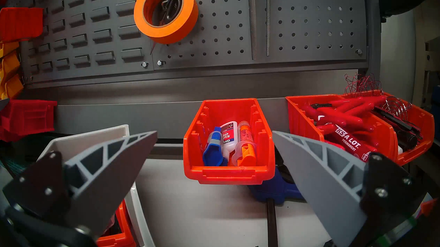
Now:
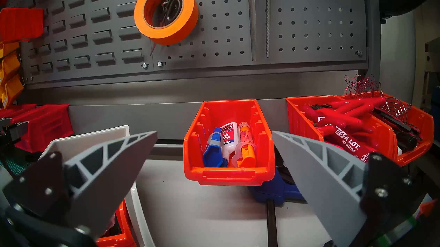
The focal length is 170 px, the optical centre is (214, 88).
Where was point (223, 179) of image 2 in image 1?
[223, 178]
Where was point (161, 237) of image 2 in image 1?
[161, 237]
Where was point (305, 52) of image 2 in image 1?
[305, 50]
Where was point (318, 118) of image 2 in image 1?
[318, 117]
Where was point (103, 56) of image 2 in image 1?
[102, 55]
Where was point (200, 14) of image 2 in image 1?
[200, 13]
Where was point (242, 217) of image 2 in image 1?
[242, 217]
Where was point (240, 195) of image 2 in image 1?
[240, 194]
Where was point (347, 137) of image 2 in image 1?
[347, 136]
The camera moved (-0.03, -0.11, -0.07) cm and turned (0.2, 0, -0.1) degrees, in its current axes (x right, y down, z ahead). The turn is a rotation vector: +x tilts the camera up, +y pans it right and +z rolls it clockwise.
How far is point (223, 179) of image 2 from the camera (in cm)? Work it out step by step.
Same point in image 1: (223, 178)
Lens distortion: small
Corrected for the turn = (223, 178) rotated by (-0.2, 0, 0.1) degrees = (223, 179)
Shift in x = 223 - 223 = 0 px, too small to triangulate
Depth ~ 19.1 cm
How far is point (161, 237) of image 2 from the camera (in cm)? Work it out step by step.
Same point in image 1: (161, 237)
Lens distortion: too large to triangulate
Depth ~ 21.5 cm
